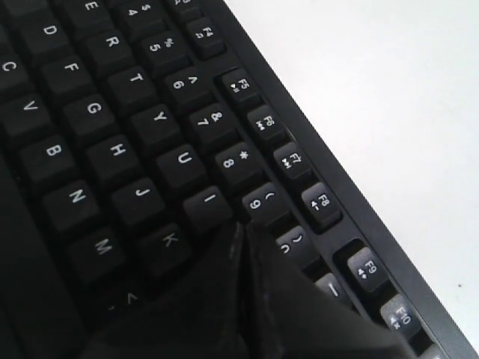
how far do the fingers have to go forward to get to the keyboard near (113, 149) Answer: 26 mm along the approach axis.
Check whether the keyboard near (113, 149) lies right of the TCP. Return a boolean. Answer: false
